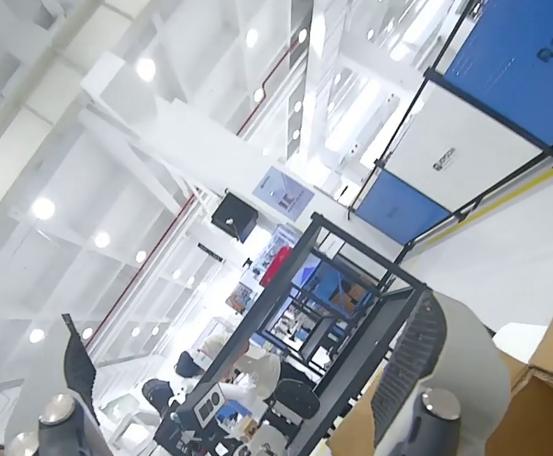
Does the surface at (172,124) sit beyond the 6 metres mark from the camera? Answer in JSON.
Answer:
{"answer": false}
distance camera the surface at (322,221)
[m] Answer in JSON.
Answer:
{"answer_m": 0.95}
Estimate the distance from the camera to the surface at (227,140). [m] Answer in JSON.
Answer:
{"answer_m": 4.04}
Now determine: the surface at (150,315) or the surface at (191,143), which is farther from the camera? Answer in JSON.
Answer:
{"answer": "surface at (150,315)"}
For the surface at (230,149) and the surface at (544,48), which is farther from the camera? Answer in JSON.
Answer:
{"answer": "surface at (230,149)"}
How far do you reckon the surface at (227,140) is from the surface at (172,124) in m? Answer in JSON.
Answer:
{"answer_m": 0.70}
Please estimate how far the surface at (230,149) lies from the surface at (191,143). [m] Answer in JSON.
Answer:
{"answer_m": 0.47}
